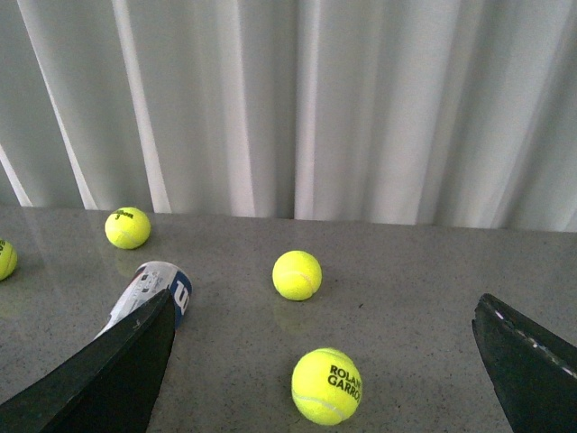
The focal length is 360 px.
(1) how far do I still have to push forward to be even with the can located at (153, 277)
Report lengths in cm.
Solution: ~25.5 centimetres.
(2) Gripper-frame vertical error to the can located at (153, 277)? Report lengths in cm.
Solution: 19.9 centimetres down.
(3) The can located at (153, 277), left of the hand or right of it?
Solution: Left.
